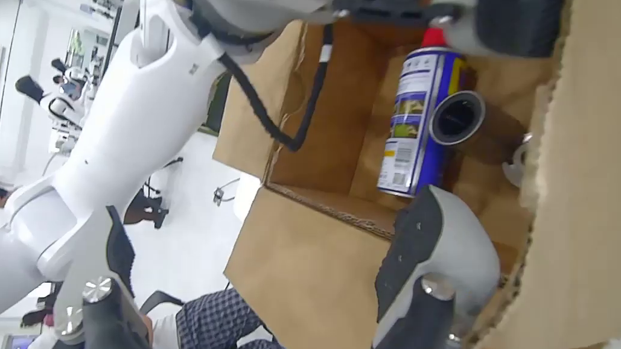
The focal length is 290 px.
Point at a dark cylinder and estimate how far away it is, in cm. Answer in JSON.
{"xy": [457, 116], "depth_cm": 26.2}
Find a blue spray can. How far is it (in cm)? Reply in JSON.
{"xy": [423, 119], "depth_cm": 28.8}
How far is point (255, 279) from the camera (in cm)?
31.3
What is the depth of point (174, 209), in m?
2.820
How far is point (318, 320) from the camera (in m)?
0.235
